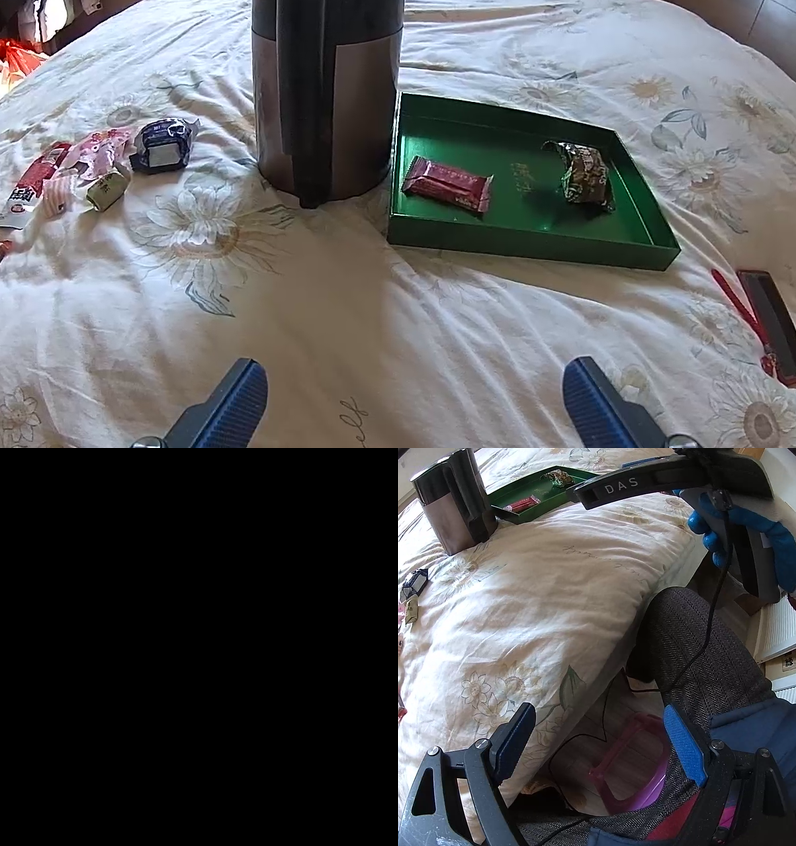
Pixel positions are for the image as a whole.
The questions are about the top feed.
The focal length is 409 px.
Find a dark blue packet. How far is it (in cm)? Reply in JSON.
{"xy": [162, 149], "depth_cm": 34.9}
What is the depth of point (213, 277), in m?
0.283
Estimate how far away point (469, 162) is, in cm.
44.9
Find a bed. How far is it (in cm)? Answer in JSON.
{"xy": [427, 335], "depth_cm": 26.6}
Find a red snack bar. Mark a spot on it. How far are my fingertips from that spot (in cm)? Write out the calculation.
Where the fingertips would meet: at (418, 361), depth ≈ 12.9 cm
Red snack bar: at (448, 185), depth ≈ 39.9 cm
Forward = object depth - fingertip depth = 39.9 - 12.9 = 27.0 cm
Right of the fingertips ≈ 3.2 cm
Down from the fingertips ≈ -9.8 cm
Distance = sqrt(forward^2 + right^2 + down^2) = sqrt(27.0^2 + 3.2^2 + (-9.8)^2) = 28.9 cm
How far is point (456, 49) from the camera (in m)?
0.695
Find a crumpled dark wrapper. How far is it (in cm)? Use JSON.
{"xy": [586, 174], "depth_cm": 40.2}
